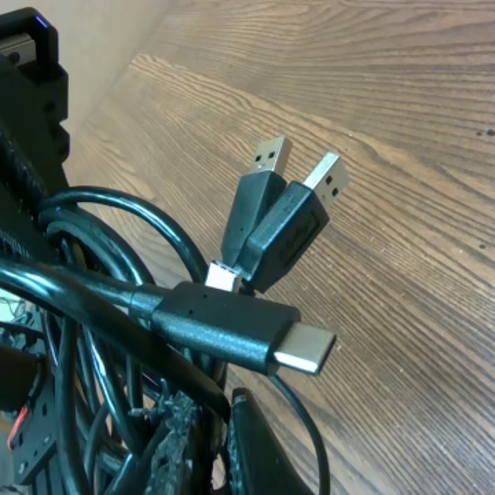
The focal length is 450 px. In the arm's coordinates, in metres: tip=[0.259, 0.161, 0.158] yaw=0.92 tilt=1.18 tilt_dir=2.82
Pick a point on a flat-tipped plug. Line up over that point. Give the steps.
Flat-tipped plug: pixel (257, 330)
Spot straight below the gripper: below the image
Error right in the image ≈ 0.011 m
Error up in the image ≈ 0.013 m
Image right, in the arm's axes = (cos(yaw), sin(yaw)) = (cos(0.92), sin(0.92)) = (0.606, 0.796)
Image up, in the arm's axes = (-sin(yaw), cos(yaw)) = (-0.796, 0.606)
Move = error right × image right + error up × image up = 0.011 × (0.606, 0.796) + 0.013 × (-0.796, 0.606) = (-0.004, 0.017) m
Target = tip + move = (0.259, 0.161) + (-0.004, 0.017) = (0.255, 0.178) m
Length of the move = √((-0.004)² + 0.017²) = 0.017 m
Lined up before moving (within 0.02 m)? 0.017 < 0.02, so yes
